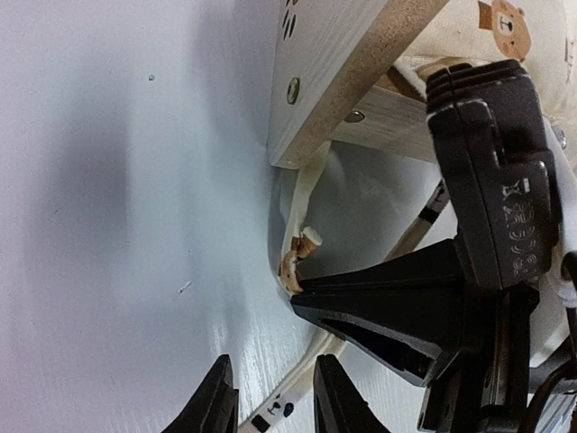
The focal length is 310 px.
Approach-axis distance from fingertips to the printed strip seen at 270,417, please. Use centimeters. Just the number.
=> 1.5
How far left or right should I steer the arm to line up with the printed strip seen at 270,417, in centimeters? Just the number. Count left as positive.
=> +0.4
